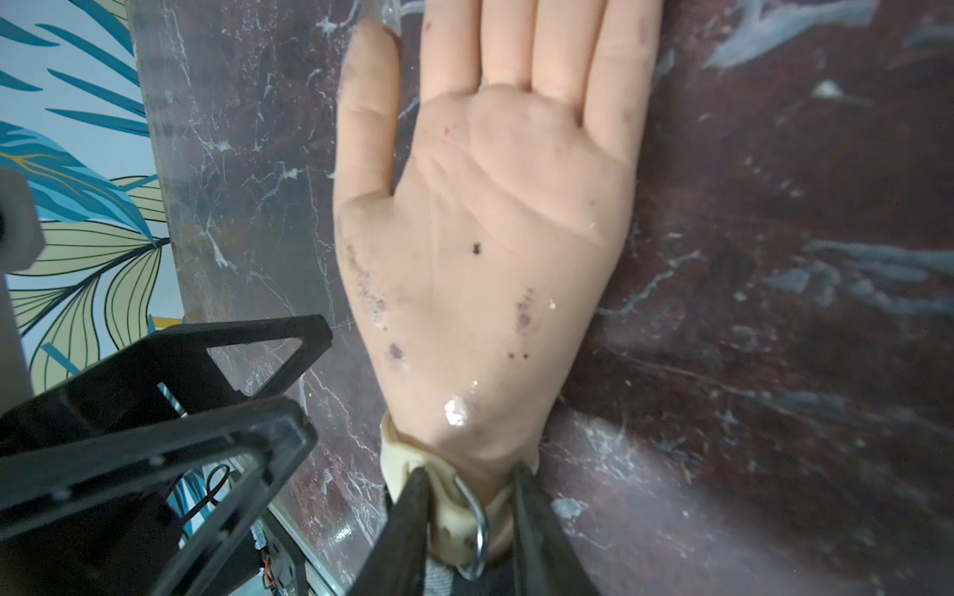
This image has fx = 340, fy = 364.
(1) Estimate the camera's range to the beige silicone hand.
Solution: Looks like 86 mm.
